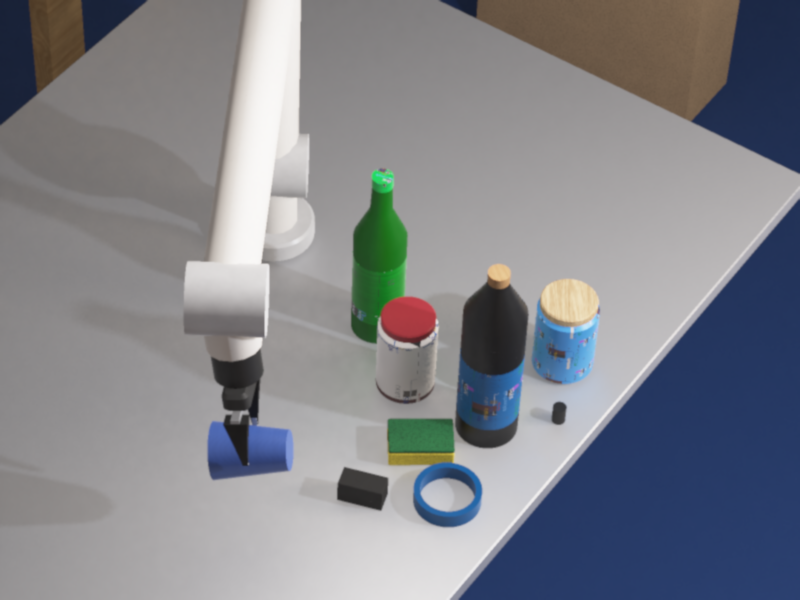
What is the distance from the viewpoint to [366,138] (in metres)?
4.131

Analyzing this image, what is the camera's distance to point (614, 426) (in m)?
4.829

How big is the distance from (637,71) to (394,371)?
177.0cm

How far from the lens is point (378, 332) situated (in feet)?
12.144

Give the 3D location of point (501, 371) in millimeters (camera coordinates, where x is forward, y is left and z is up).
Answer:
(3603, -136, -96)

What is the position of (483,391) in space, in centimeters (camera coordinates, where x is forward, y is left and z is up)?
(363.3, -11.3, -12.4)

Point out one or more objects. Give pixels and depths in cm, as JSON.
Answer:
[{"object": "jar", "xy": [406, 350], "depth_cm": 368.0}]

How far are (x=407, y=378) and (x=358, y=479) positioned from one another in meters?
0.176

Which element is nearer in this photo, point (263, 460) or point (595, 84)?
point (263, 460)

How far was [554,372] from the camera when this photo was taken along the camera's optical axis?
3.783 m

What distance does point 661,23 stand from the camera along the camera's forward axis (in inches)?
204.99

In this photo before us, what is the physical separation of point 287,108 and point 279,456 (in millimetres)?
578

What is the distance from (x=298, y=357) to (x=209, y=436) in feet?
1.227

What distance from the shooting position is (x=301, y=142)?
12.634ft

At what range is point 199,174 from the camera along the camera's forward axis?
4066 mm

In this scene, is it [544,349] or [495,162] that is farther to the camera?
[495,162]

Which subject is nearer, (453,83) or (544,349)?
(544,349)

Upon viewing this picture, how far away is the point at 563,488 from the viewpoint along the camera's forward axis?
472.9cm
